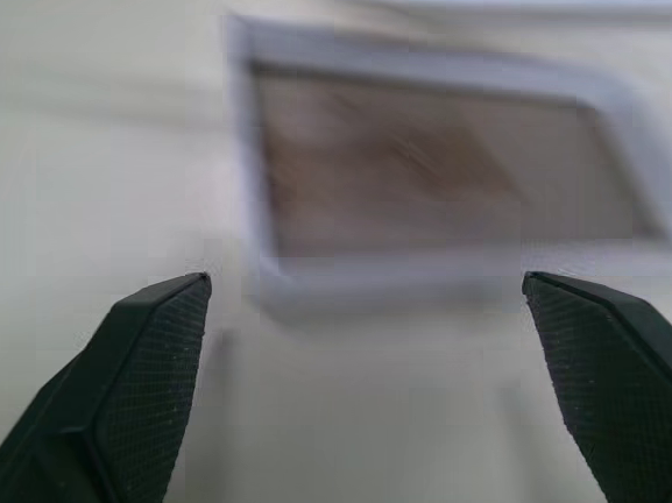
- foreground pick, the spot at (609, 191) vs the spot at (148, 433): the spot at (148, 433)
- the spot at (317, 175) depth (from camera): 15.1cm
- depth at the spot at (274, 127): 15.6cm
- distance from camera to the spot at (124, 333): 6.7cm
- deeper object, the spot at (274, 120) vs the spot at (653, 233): the spot at (653, 233)
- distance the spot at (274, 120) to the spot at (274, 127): 0.3cm
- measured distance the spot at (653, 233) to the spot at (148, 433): 21.3cm
